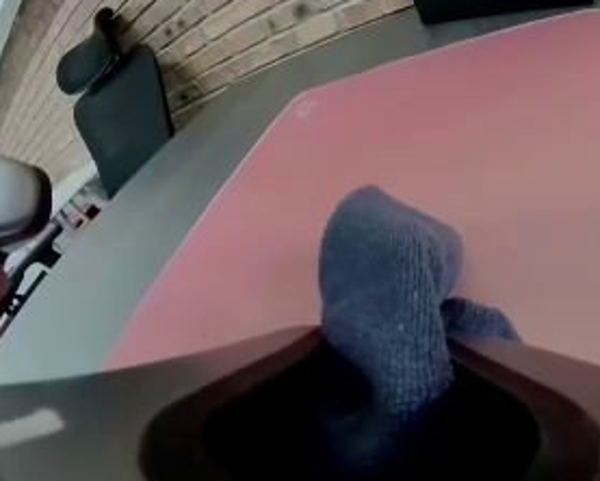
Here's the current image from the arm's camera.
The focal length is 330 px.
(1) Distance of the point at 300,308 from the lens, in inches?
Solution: 7.0 inches
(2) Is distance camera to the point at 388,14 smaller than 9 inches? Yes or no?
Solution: no
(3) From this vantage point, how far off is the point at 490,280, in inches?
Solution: 4.8 inches
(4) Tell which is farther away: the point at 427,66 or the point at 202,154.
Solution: the point at 202,154
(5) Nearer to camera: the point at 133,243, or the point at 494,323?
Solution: the point at 494,323
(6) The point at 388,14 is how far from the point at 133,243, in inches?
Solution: 23.9 inches
